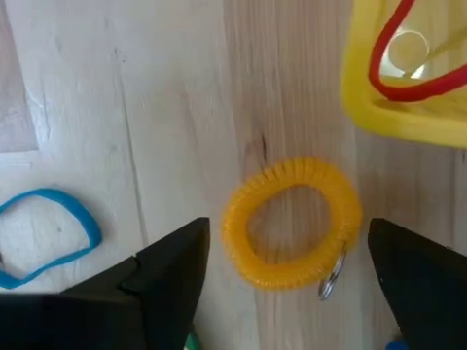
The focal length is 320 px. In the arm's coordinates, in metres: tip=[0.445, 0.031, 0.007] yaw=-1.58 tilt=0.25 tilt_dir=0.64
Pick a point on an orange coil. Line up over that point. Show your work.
Orange coil: pixel (295, 273)
Where the gripper would land: (292, 215)
Gap right in the picture ≈ 0.001 m
Gap up in the picture ≈ -0.021 m
Picture right, in the arm's axes = (cos(yaw), sin(yaw)) = (cos(-1.58), sin(-1.58)) = (-0.009, -1.000)
Picture up, in the arm's axes = (-sin(yaw), cos(yaw)) = (1.000, -0.009)
Move = gap right × picture right + gap up × picture up = 0.001 × (-0.009, -1.000) + (-0.021) × (1.000, -0.009) = (-0.021, -0.001) m
New position = tip + move = (0.445, 0.031) + (-0.021, -0.001) = (0.424, 0.030) m
Length of the move = √((-0.021)² + (-0.001)²) = 0.021 m
Lined up before the move (within 0.02 m)? 0.021 ≥ 0.02, so no
